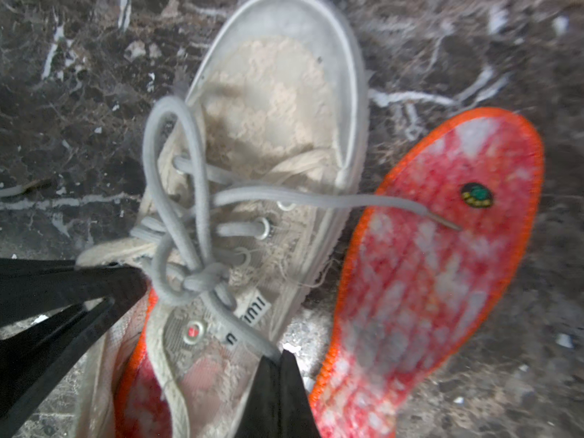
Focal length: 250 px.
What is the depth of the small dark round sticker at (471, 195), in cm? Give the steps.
Real span ≈ 1.6 cm
Opposite edges: (461, 195), (492, 195)
Span in pixels = 492 - 461 = 31 px
Depth = focal length · real span / span in pixels = 250 · 1.6 / 31 = 12.9 cm
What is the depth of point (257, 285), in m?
0.108
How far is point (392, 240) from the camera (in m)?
0.134
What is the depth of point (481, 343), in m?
0.138
